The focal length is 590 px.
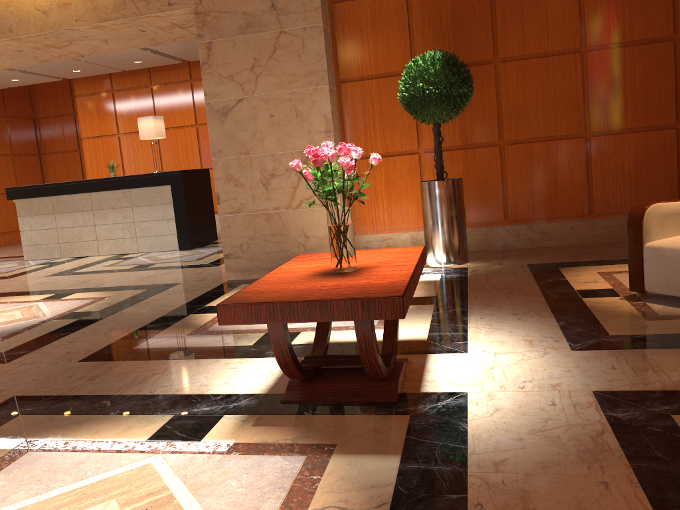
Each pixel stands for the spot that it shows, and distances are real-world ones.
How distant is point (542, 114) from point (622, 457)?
14.4 ft

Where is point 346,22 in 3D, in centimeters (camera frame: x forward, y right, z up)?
(600, 6, 213)

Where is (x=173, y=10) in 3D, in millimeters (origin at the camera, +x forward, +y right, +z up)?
(6038, -1707, 2269)

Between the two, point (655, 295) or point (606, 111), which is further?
point (606, 111)

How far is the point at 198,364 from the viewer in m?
3.26

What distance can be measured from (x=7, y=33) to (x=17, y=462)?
5.73 metres

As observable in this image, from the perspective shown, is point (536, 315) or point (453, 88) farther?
point (453, 88)

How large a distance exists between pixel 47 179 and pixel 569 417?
1352 cm

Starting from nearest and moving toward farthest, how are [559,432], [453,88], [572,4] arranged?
[559,432] < [453,88] < [572,4]

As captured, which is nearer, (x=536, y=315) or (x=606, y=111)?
(x=536, y=315)

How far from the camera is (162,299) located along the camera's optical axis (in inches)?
202

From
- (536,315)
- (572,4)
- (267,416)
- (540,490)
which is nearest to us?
(540,490)

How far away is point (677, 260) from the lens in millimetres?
3439

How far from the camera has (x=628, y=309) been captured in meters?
3.51

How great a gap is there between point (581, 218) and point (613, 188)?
41 cm

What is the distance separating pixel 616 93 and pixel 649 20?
2.27 feet

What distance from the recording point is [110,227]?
872cm

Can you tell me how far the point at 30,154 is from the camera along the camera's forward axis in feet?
42.5

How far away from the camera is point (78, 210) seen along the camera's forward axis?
8803mm

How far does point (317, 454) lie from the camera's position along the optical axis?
2114 millimetres

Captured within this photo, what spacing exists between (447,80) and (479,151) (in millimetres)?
1075

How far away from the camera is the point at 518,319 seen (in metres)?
3.53

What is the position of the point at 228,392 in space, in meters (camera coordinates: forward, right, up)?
(2.79, -0.53, -0.77)
